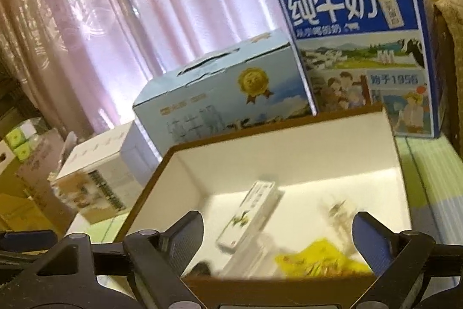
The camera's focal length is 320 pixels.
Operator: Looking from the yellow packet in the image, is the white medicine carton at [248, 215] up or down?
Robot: up
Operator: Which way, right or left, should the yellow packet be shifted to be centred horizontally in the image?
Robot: left
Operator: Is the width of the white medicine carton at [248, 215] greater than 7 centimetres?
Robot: no
